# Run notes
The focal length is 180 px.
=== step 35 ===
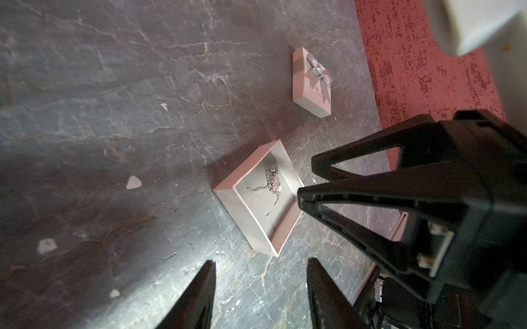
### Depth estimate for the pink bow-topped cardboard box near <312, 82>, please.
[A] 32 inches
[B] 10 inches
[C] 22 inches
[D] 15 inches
B

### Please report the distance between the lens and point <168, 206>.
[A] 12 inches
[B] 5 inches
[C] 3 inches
B

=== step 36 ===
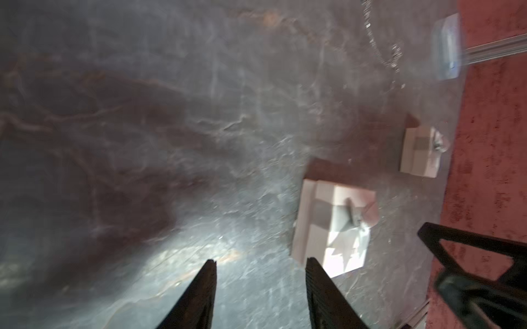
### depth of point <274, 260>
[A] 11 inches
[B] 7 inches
B

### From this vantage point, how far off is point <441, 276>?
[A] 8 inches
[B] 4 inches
B

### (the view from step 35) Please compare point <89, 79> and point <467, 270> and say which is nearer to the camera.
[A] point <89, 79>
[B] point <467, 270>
B

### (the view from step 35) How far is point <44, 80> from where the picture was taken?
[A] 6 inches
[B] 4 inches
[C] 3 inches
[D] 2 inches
B

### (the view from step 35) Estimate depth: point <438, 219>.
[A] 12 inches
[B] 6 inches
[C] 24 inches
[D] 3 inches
D

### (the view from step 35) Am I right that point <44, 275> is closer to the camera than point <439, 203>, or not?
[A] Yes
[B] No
B

